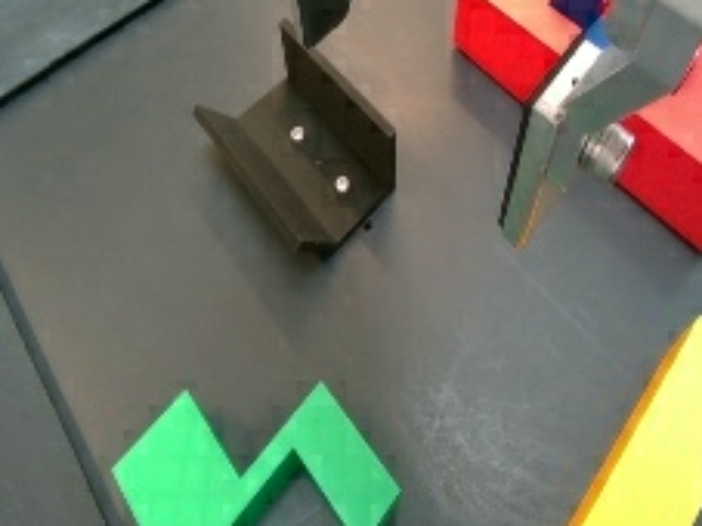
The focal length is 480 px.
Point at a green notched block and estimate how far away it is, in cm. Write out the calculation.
Pixel: (190, 505)
Edge pixels: (130, 506), (398, 488)
Apparent size = sqrt((398 - 130)^2 + (506 - 488)^2) = 269 px
True size: about 13.5 cm
Depth = focal length * true size / apparent size = 480 * 13.5 / 269 = 24.1 cm
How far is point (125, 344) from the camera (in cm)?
30.7
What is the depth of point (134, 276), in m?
0.328
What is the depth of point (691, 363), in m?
0.265
